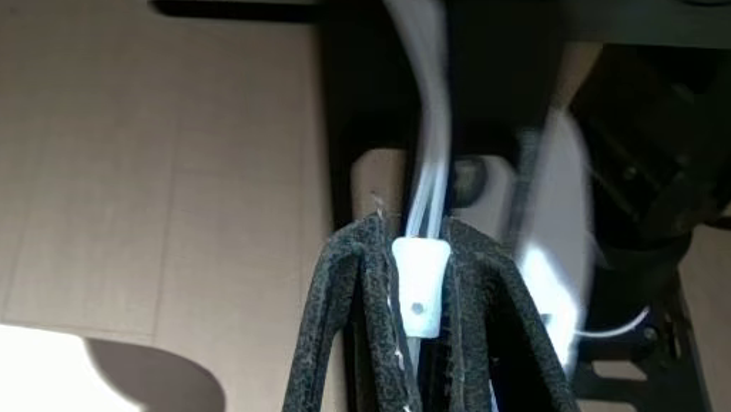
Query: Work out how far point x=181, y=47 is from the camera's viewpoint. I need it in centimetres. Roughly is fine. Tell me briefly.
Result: Seen from the camera, point x=181, y=47 lies at a depth of 156 cm.
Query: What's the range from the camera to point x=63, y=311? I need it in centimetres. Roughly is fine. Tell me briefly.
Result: Looking through the camera, point x=63, y=311 is about 119 cm away.
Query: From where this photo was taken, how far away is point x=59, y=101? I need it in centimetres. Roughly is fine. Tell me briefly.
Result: Point x=59, y=101 is at a depth of 142 cm.
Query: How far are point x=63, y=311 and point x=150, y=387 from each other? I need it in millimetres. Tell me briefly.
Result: Taking depth into account, point x=63, y=311 and point x=150, y=387 are 885 mm apart.
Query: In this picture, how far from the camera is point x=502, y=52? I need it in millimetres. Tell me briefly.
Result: In camera coordinates, point x=502, y=52 has a depth of 154 mm.
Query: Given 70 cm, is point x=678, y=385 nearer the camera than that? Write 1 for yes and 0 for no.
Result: 1
